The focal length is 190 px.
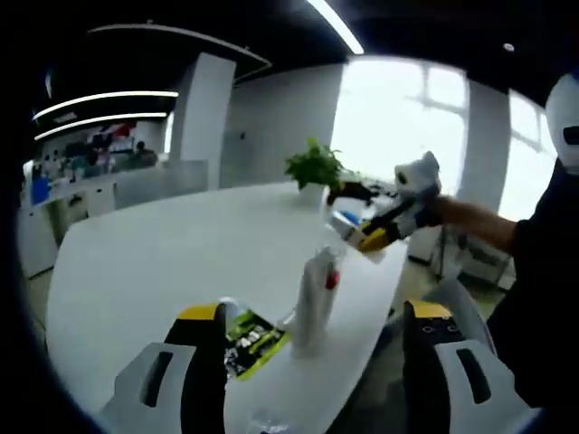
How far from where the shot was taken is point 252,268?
1.523 feet

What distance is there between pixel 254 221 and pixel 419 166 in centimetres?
63.5

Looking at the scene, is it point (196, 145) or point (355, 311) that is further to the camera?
point (196, 145)

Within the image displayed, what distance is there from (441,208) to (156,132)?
17.899 feet

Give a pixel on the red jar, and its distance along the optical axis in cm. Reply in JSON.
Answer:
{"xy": [333, 278], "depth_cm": 25.6}

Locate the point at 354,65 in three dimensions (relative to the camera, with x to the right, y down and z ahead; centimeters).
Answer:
(60.9, -209.8, 186.8)

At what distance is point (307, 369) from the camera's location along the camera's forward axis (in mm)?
231

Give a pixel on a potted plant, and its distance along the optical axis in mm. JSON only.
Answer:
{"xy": [314, 167], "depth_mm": 1016}

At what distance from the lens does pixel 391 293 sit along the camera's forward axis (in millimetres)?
432

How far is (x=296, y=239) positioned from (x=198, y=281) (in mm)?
365

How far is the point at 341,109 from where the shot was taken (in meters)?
2.151

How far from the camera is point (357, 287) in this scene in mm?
447

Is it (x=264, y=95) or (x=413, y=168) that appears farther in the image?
(x=264, y=95)

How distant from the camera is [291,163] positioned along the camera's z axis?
1088 millimetres

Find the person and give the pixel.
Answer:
(543, 271)

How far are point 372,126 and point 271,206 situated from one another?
1.804 m

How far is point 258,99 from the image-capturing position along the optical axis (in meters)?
2.615

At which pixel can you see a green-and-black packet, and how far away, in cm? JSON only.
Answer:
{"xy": [253, 339], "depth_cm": 26.6}

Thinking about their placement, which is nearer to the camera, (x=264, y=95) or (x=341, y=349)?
(x=341, y=349)

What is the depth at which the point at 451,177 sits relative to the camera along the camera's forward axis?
1709mm

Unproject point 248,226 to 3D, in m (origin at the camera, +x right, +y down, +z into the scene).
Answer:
(-0.226, 0.013, 0.699)
